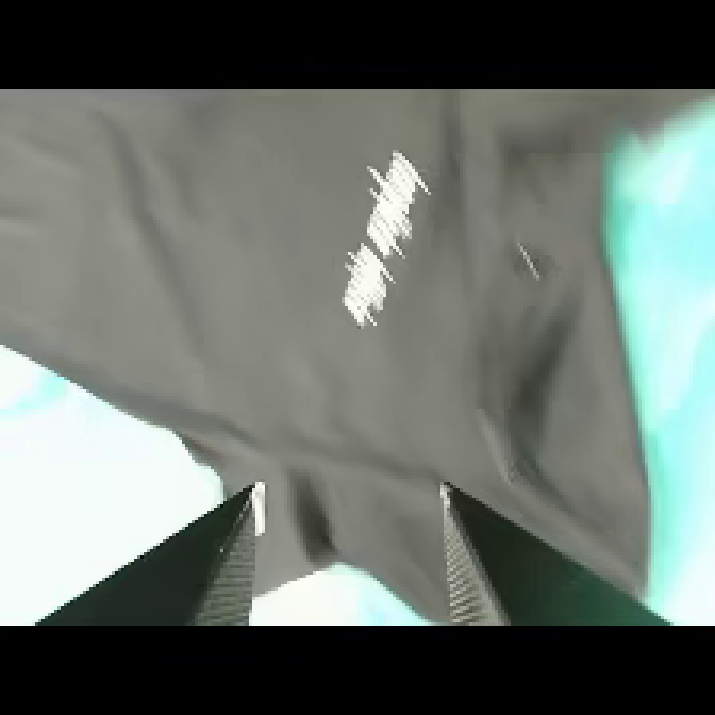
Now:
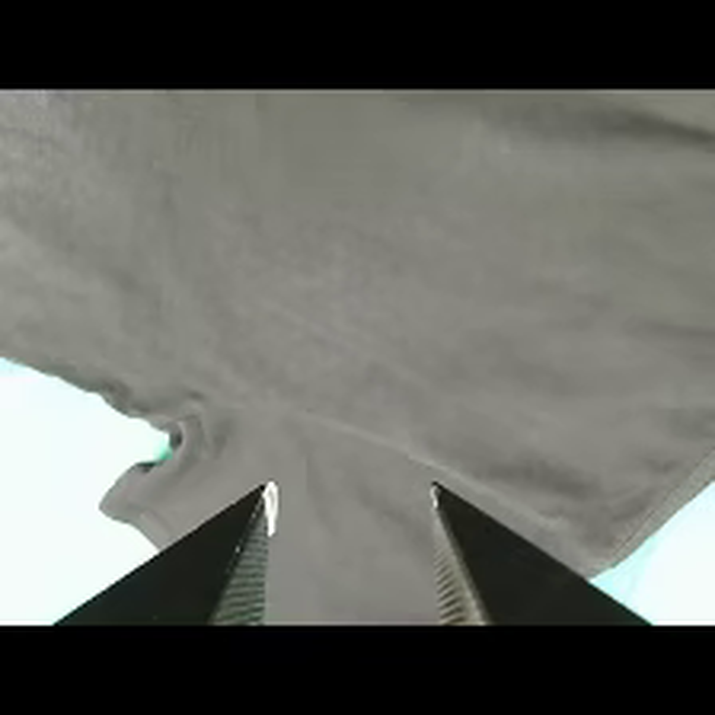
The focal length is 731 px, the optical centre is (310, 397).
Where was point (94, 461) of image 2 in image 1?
[136, 527]
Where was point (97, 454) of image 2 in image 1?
[138, 521]
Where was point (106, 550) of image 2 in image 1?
hidden
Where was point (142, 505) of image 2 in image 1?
hidden
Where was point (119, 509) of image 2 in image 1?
hidden
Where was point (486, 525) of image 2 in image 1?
on the gripper
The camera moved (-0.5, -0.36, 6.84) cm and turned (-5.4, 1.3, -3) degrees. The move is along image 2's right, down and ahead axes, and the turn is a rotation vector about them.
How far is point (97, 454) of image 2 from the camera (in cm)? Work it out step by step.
Match in image 1: (138, 521)
Lens distortion: small
With the camera's turn undone = (138, 521) rotated by (5.4, -1.3, 3) degrees = (118, 442)
Shift in x = 118 - 97 = 21 px
Pixels from centre = 118 - 310 = -192 px
Depth = (focal length * move right - pixels from centre * move ahead) / shift = (731 * (-0.5) - (-192) * 6.84) / 21 = (-365.5 - (-1313.28)) / 21 = 947.78 / 21 = 45.1 cm
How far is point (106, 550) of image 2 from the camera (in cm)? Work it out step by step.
Match in image 1: hidden, so can't triangulate
Depth: about 49.2 cm
